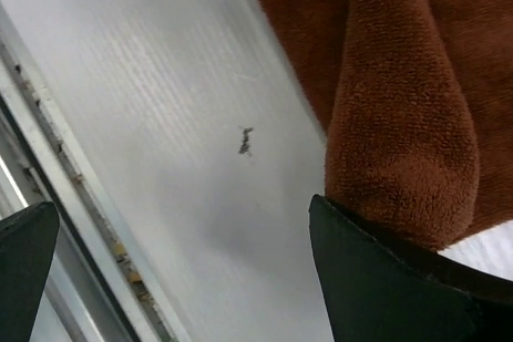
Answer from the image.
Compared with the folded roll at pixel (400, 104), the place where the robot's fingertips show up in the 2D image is lower.
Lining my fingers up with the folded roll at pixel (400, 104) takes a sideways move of 2.7 in right.
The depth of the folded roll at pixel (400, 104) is 5.3 in.
